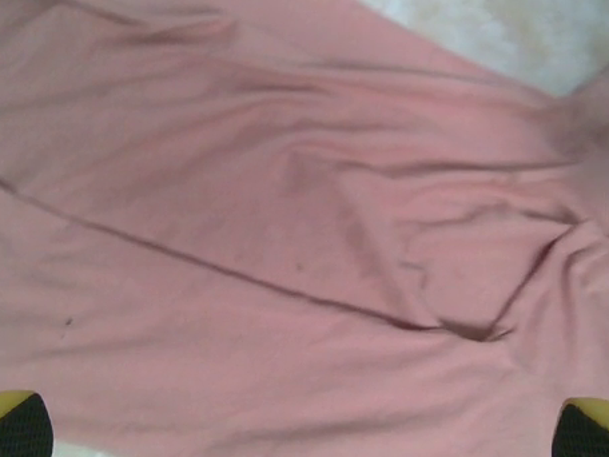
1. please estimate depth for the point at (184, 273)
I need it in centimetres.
29 centimetres
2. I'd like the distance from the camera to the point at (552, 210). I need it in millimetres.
381 millimetres
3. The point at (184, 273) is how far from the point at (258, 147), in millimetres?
90 millimetres
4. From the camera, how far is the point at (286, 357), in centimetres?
30 centimetres
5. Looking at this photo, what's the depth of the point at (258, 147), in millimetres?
325 millimetres
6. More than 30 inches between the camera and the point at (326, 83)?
no
